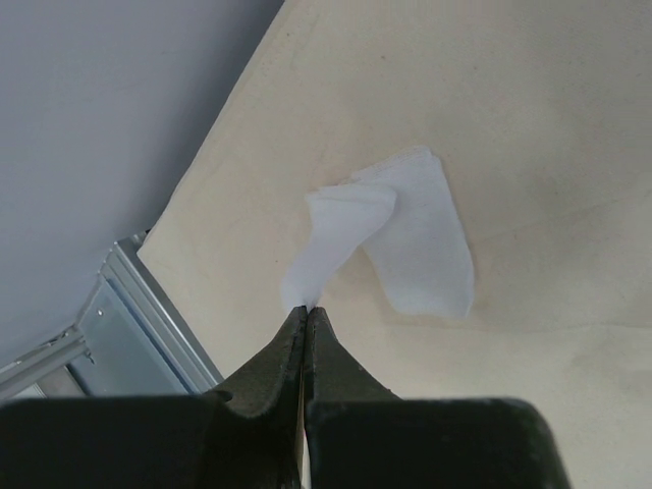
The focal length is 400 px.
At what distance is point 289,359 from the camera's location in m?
0.095

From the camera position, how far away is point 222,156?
213 millimetres

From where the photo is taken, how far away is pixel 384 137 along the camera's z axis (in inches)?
6.01

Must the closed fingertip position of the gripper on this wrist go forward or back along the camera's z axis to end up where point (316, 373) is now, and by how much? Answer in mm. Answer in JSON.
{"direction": "back", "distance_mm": 62}

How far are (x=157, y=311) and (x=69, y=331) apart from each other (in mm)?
275

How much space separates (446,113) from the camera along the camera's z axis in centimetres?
13.6

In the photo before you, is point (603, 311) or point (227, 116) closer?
point (603, 311)

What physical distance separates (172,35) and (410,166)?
0.107 meters

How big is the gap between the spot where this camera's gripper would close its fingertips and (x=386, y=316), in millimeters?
59

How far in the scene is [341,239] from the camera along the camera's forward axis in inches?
7.22

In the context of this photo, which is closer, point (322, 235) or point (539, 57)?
point (539, 57)

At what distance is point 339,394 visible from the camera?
74mm

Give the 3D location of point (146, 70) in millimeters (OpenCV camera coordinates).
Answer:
(-79, -75, 166)

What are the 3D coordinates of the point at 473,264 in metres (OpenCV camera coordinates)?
(0.055, 0.006, 0.154)

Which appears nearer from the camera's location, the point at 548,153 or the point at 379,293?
the point at 548,153

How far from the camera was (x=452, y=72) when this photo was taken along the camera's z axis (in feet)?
0.424

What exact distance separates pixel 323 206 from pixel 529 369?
11.1 centimetres

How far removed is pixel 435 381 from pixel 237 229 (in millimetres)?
136

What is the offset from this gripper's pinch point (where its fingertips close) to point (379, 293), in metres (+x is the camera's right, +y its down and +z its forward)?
(0.031, -0.002, 0.043)

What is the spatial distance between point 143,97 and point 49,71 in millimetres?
47

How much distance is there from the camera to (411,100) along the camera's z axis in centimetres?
14.1

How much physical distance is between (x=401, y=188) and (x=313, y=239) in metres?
0.057

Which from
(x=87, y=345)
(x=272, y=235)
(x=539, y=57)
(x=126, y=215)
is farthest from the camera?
(x=87, y=345)

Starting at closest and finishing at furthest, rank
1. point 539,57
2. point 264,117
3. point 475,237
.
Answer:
1. point 539,57
2. point 475,237
3. point 264,117

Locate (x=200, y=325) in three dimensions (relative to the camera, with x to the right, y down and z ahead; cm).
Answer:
(-10.5, 6.2, 31.4)

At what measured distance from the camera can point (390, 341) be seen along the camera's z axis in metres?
0.201

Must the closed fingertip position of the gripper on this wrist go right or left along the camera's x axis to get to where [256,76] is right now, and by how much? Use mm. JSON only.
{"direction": "left", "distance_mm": 26}
